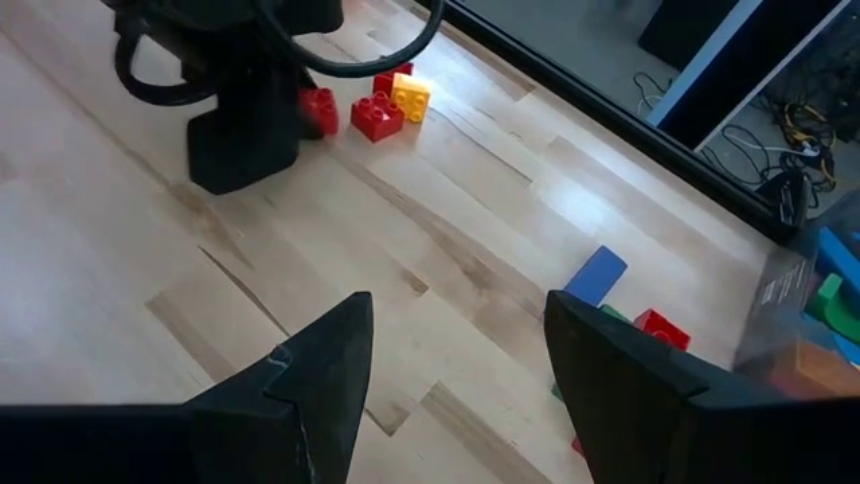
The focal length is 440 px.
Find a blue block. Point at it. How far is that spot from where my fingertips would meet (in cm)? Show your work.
Where the fingertips would meet: at (471, 313), depth ~ 10.9 cm
Blue block: at (589, 287), depth ~ 30.8 cm
Ahead = object depth - fingertip depth = 30.8 - 10.9 = 19.9 cm
Right of the fingertips ~ 10.2 cm
Down from the fingertips ~ 1.6 cm
Distance = sqrt(ahead**2 + right**2 + down**2) = sqrt(19.9**2 + 10.2**2 + 1.6**2) = 22.4 cm
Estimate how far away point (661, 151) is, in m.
0.423
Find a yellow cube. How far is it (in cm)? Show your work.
Pixel: (410, 93)
Opposite edges: (406, 116), (413, 76)
Apparent size = sqrt((413 - 406)**2 + (116 - 76)**2) = 41 px
True size ~ 3.3 cm
Depth = focal length * true size / apparent size = 440 * 3.3 / 41 = 35.4 cm
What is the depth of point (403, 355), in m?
0.267
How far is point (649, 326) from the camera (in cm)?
29.1
